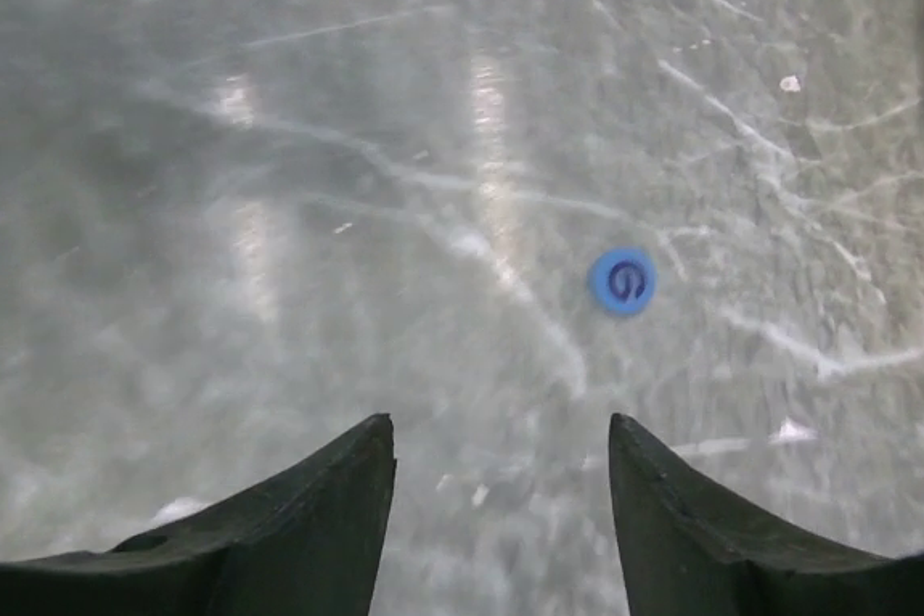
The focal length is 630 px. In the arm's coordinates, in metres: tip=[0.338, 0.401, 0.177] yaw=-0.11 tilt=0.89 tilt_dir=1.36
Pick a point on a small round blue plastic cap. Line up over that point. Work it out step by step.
Small round blue plastic cap: pixel (622, 279)
Spot straight below the gripper: (472, 392)
Gap right in the image ≈ 0.073 m
Gap up in the image ≈ 0.055 m
Image right, in the arm's axes = (cos(yaw), sin(yaw)) = (cos(-0.11), sin(-0.11)) = (0.994, -0.110)
Image up, in the arm's axes = (-sin(yaw), cos(yaw)) = (0.110, 0.994)
Move = gap right * image right + gap up * image up = 0.073 * (0.994, -0.110) + 0.055 * (0.110, 0.994) = (0.079, 0.047) m
New position = tip + move = (0.338, 0.401) + (0.079, 0.047) = (0.417, 0.448) m
Length of the move = sqrt(0.079^2 + 0.047^2) = 0.092 m
Lined up already (within 0.02 m)? 0.092 >= 0.02, so no
